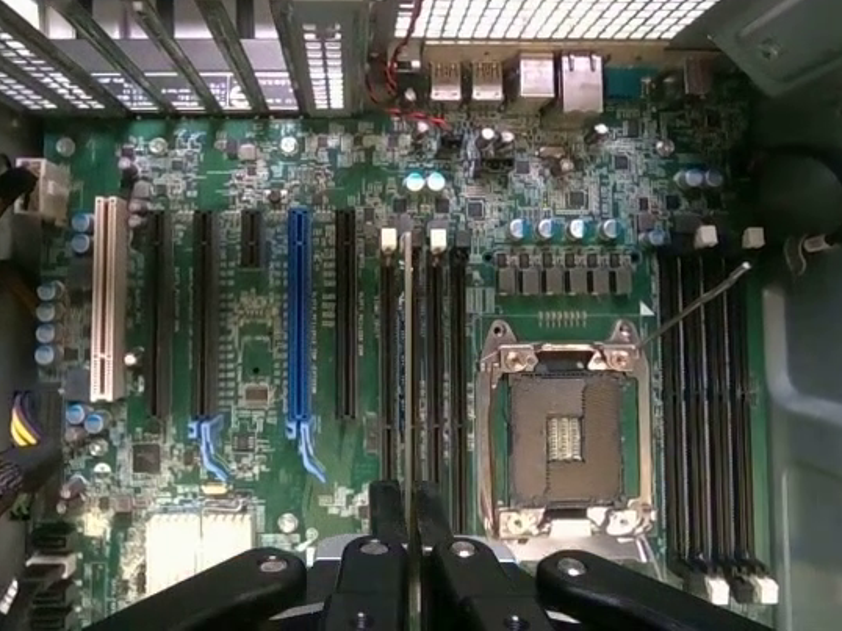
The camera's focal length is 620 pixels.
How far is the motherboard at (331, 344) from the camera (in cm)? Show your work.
Actual size ≈ 31.7 cm
Edge pixels: (36, 349), (758, 337)
Size in pixels = √((758 − 36)² + (349 − 337)²) = 722 px
Distance from the camera = focal length × actual size ÷ size in pixels = 620 × 31.7 ÷ 722 = 27.2 cm
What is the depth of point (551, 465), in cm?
26.7
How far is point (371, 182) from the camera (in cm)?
27.7
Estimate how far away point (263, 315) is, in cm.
27.2
